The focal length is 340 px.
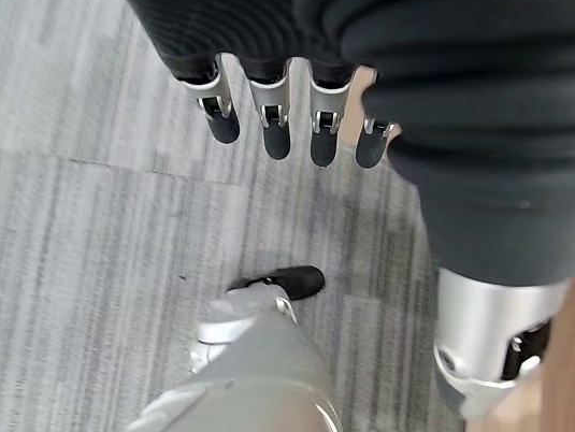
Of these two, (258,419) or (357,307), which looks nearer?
(258,419)

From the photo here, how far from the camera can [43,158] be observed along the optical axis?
0.62m

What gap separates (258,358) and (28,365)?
0.55m

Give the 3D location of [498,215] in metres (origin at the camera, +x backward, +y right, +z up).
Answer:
(-0.059, 0.037, 0.000)

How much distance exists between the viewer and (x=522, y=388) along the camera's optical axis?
0.61m

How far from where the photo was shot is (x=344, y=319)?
0.64m

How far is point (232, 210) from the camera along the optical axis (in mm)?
647

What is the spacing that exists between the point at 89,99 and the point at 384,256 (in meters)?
0.63

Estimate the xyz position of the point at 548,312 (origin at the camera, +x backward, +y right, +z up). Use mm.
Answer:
(-65, 53, -19)

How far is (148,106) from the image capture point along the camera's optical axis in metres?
0.66

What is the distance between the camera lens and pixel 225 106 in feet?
0.53

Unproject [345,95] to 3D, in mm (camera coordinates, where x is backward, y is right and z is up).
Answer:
(-145, 24, 51)

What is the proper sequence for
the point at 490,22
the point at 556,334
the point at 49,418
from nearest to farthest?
the point at 490,22, the point at 49,418, the point at 556,334

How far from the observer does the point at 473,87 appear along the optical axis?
5.4 centimetres

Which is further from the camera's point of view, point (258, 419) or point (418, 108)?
point (258, 419)

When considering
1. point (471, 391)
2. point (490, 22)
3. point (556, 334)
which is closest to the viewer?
point (490, 22)

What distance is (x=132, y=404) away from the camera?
0.56 m

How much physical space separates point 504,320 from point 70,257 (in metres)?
0.68

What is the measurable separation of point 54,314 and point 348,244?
1.777ft

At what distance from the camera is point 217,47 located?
0.10 metres

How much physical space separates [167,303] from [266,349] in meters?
0.41

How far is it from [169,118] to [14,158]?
271 millimetres
